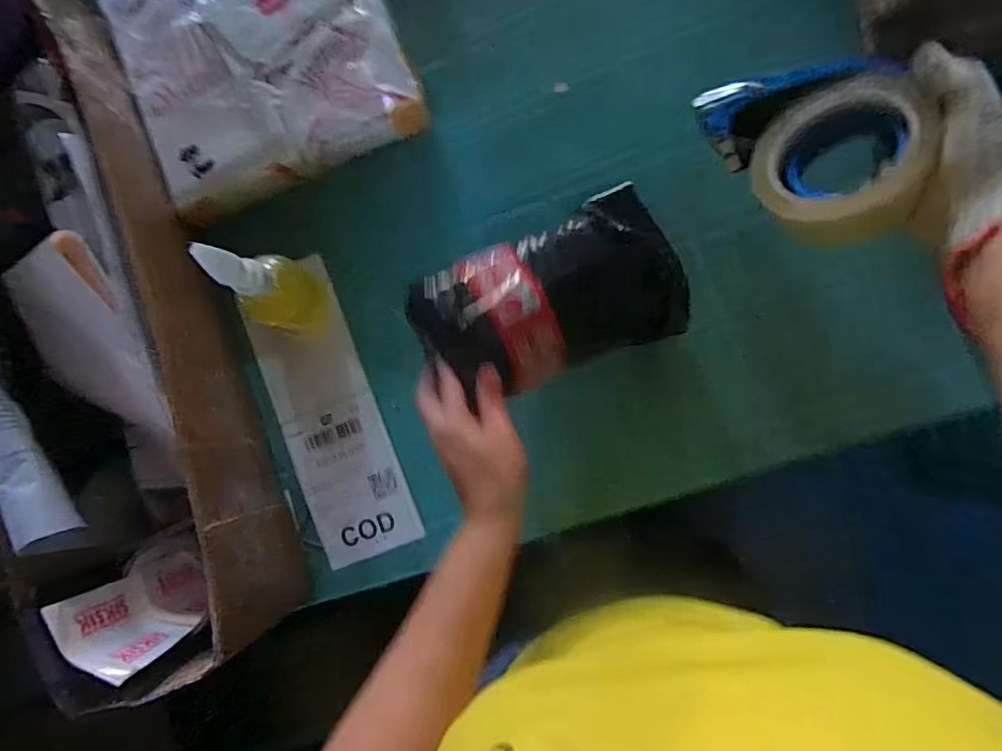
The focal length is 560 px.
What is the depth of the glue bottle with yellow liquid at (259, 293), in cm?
49.7
